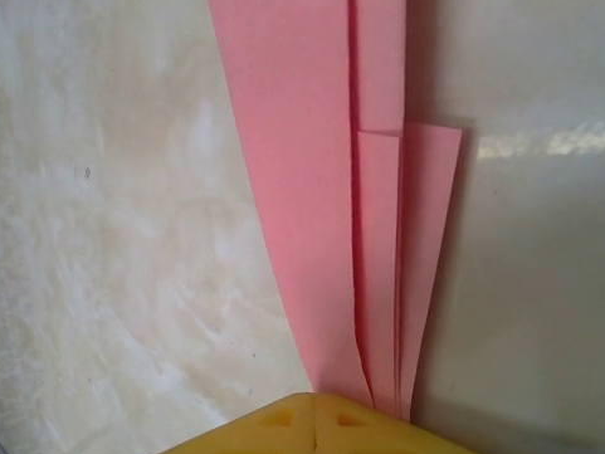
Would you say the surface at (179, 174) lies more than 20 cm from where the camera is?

no

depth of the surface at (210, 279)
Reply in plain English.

The z-distance from the camera to the surface at (210, 279) is 11.6 cm.

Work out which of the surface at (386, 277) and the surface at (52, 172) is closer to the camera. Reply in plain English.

Of the two, the surface at (386, 277) and the surface at (52, 172), the one nearest the camera is the surface at (386, 277).

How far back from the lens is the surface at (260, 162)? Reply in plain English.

The depth of the surface at (260, 162) is 8.5 cm.

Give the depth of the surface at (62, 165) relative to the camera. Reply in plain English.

The camera sees the surface at (62, 165) at a depth of 17.4 cm.

